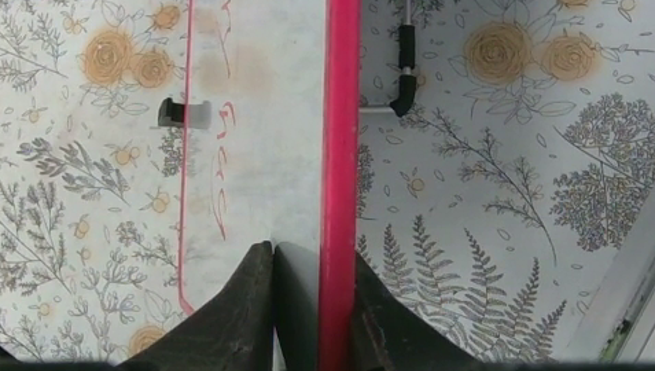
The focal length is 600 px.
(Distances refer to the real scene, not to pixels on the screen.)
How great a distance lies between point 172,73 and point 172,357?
1.222 feet

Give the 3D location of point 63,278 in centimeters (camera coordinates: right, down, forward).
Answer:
(-19.6, 6.9, 43.6)

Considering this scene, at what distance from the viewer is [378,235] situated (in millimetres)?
374

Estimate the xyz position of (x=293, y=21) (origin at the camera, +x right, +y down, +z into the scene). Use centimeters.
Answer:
(-0.8, -3.9, 14.2)

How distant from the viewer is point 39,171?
45.0 centimetres

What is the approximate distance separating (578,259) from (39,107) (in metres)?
0.397

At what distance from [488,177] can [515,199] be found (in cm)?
2.0

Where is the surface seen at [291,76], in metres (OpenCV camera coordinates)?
(-0.008, -0.025, 0.138)

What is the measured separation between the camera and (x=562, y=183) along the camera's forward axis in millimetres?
348

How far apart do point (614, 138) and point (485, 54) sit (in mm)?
89

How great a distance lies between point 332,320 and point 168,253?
0.327 metres

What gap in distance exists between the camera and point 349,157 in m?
0.108

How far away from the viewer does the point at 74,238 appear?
0.436 meters

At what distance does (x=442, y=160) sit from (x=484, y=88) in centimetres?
5.0

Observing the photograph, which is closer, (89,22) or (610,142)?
(610,142)

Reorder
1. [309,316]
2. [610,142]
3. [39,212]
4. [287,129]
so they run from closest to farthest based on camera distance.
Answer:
[309,316] → [287,129] → [610,142] → [39,212]

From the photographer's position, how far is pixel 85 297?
429 millimetres

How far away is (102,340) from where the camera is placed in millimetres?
422

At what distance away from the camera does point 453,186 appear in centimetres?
36.4

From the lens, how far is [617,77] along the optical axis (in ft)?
1.132

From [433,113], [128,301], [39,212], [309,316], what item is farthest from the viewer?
[39,212]

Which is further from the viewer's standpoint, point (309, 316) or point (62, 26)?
point (62, 26)

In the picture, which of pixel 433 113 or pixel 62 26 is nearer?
pixel 433 113
